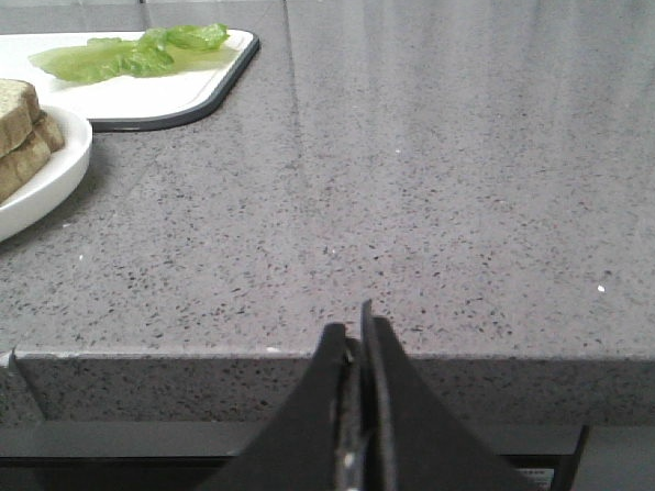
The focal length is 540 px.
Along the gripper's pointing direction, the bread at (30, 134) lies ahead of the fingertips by 21.0 cm.
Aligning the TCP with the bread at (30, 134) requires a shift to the left.
